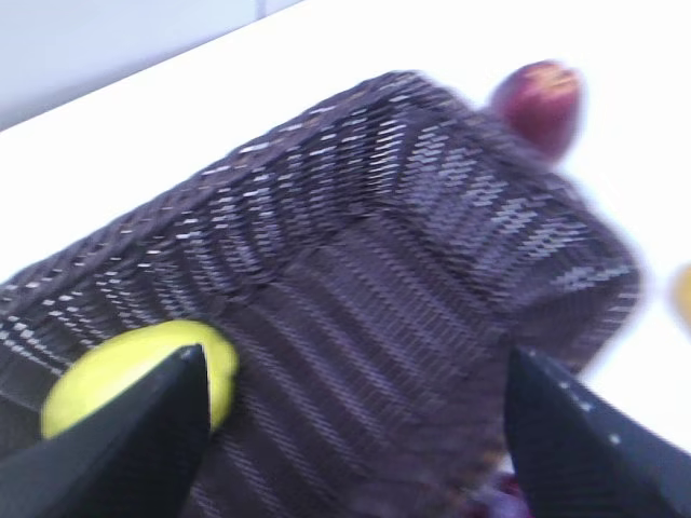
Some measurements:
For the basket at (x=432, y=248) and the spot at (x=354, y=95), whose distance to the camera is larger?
the basket at (x=432, y=248)
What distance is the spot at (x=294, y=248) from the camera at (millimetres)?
364 mm
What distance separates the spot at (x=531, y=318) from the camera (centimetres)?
33.6 cm
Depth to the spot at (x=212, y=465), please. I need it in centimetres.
29.6 cm
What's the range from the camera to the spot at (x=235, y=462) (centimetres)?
29.8 cm
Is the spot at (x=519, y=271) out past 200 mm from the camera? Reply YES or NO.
YES
